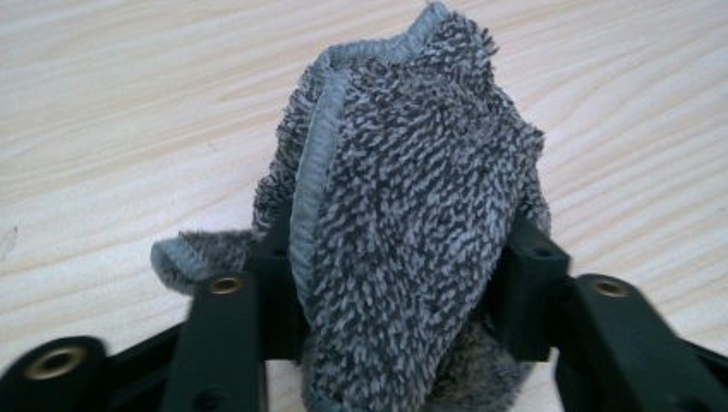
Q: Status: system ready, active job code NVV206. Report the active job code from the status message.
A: The active job code is NVV206.
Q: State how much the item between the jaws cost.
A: I can't tell its price from the photo.
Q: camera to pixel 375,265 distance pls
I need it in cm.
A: 7.0 centimeters
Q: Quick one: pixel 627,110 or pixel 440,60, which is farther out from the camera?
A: pixel 627,110
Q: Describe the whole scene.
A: A fuzzy grey cloth with a lighter stitched edge is bunched up between the two dark jaws of a gripper. Beneath it is a pale surface with a wood-grain pattern.
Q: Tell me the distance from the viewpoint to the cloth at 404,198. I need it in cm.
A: 7.2 centimeters
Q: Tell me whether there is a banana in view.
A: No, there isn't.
